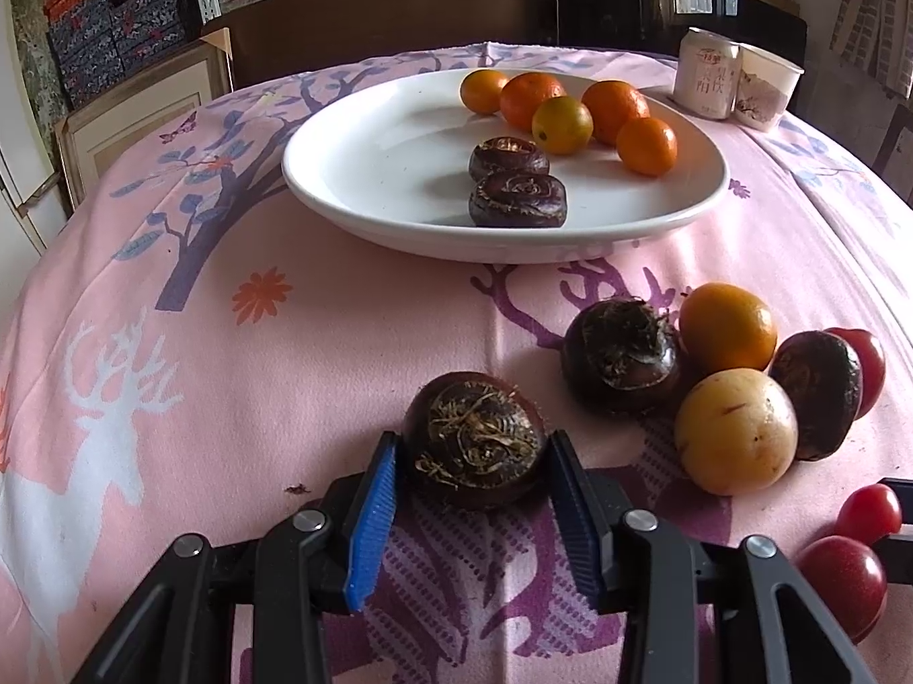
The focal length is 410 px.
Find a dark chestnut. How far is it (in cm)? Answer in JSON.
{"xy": [472, 434], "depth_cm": 10.6}
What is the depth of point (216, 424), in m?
0.134
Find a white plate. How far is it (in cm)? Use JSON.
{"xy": [378, 161], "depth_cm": 23.7}
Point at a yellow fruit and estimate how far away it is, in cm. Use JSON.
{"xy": [562, 127], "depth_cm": 21.4}
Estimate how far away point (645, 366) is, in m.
0.119
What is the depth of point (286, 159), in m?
0.185
